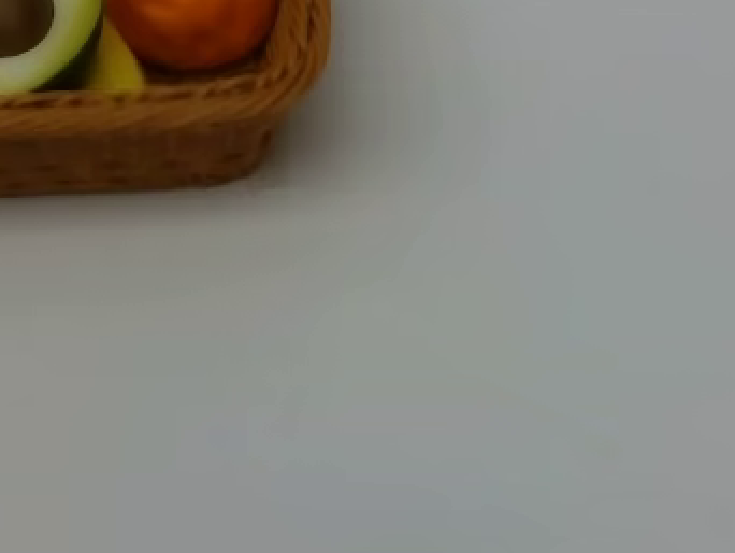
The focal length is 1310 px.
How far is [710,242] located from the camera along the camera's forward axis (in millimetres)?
530

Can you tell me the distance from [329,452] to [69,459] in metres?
0.092

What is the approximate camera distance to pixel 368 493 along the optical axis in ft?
1.479

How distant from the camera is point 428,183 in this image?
0.557m

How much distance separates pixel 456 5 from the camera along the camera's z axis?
644 millimetres

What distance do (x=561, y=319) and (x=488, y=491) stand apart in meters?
0.085

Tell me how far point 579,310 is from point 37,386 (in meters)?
0.208

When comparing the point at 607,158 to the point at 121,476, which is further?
the point at 607,158

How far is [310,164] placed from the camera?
0.568 metres

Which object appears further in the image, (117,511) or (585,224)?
(585,224)

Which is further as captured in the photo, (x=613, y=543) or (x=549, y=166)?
(x=549, y=166)

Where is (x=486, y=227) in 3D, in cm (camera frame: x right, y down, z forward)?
(4.9, -2.0, 53.9)

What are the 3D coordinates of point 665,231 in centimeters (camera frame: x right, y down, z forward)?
(12.1, -1.8, 53.5)

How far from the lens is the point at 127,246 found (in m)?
0.535

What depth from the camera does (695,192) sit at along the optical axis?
0.550 meters

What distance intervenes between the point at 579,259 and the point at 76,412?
0.673 feet

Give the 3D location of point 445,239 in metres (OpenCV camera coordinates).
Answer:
(0.032, -0.015, 0.534)

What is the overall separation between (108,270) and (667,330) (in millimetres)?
221

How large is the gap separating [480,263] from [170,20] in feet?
0.552

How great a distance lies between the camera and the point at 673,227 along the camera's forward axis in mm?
536

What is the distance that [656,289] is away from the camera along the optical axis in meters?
0.513
